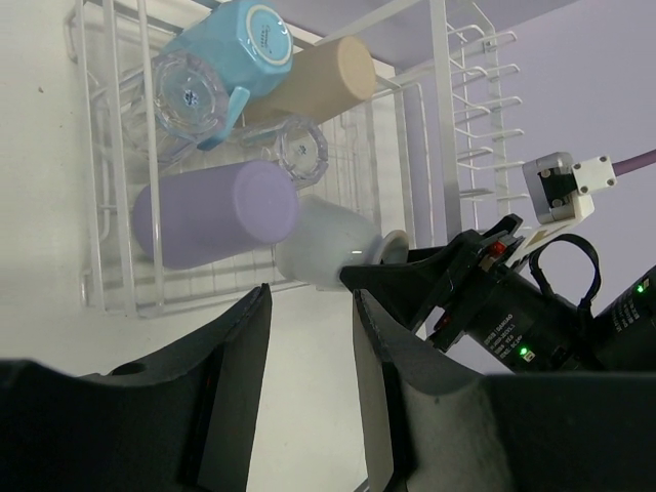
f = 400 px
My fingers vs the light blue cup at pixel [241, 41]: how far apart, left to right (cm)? left 6.2
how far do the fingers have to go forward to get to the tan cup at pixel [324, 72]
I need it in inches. 11.2
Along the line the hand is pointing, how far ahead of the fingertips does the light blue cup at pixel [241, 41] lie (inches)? 9.1
